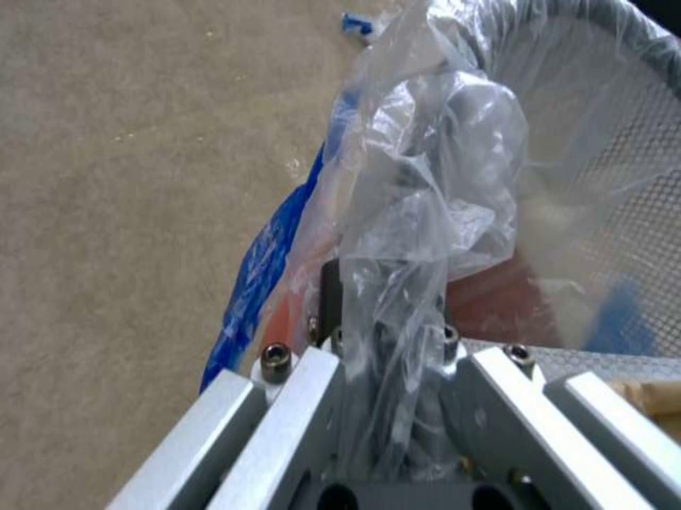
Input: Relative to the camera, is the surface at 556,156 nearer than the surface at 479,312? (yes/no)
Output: Yes
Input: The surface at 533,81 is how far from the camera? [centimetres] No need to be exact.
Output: 15 centimeters
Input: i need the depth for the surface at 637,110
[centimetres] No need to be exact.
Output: 15 centimeters
